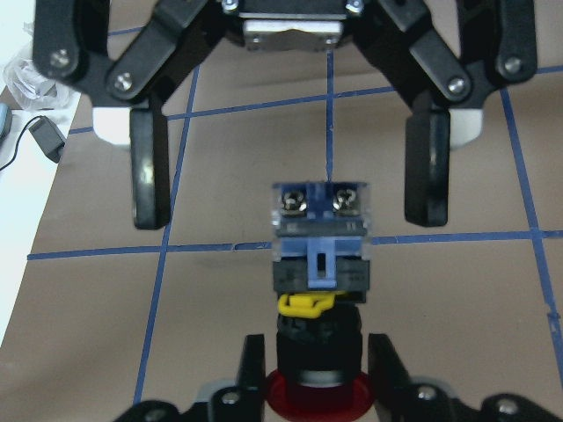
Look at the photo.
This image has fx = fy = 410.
Q: Depth estimate for the spot at pixel column 430, row 272, please. I need it in inches.
A: 19 in
Q: What distance is the button near column 321, row 254 from the camera at? I need it in inches.
A: 5 in
Q: What is the depth value of the spot at pixel column 345, row 280? I need it in inches.
A: 5 in
Q: does the camera sit more than 6.7 in from the spot at pixel column 538, row 357
True or false?
A: true
Q: Camera-to-spot at pixel column 135, row 113 range? I need it in inches.
A: 5 in
